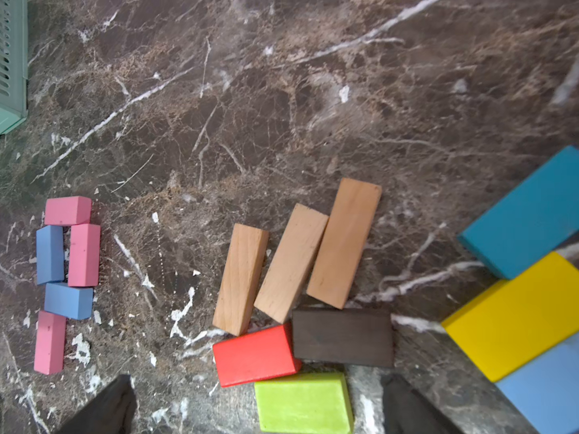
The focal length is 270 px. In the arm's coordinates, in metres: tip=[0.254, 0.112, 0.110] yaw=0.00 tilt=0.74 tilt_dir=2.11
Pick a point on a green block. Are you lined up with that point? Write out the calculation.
Green block: at (303, 406)
Going straight down, the gripper lands at: (316, 342)
Offset right in the picture ≈ -0.010 m
Offset up in the picture ≈ -0.038 m
Picture right, in the arm's axes = (cos(yaw), sin(yaw)) = (cos(0.00), sin(0.00)) = (1.000, 0.000)
Picture up, in the arm's axes = (-sin(yaw), cos(yaw)) = (0.000, 1.000)
Move = offset right · picture right + offset up · picture up = -0.010 · (1.000, 0.000) + (-0.038) · (0.000, 1.000) = (-0.010, -0.038) m
New position = tip + move = (0.254, 0.112) + (-0.010, -0.038) = (0.244, 0.074) m
Length of the move = √((-0.010)² + (-0.038)²) = 0.039 m
Lined up (within 0.02 m)? 0.039 ≥ 0.02, so no
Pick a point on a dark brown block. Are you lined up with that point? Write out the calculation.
Dark brown block: at (343, 337)
Going straight down, the gripper lands at: (316, 342)
Offset right in the picture ≈ 0.017 m
Offset up in the picture ≈ 0.004 m
Picture right, in the arm's axes = (cos(yaw), sin(yaw)) = (cos(0.00), sin(0.00)) = (1.000, 0.000)
Picture up, in the arm's axes = (-sin(yaw), cos(yaw)) = (0.000, 1.000)
Move = offset right · picture right + offset up · picture up = 0.017 · (1.000, 0.000) + 0.004 · (0.000, 1.000) = (0.017, 0.004) m
New position = tip + move = (0.254, 0.112) + (0.017, 0.004) = (0.271, 0.116) m
Length of the move = √(0.017² + 0.004²) = 0.017 m
Lined up (within 0.02 m)? 0.017 < 0.02, so yes
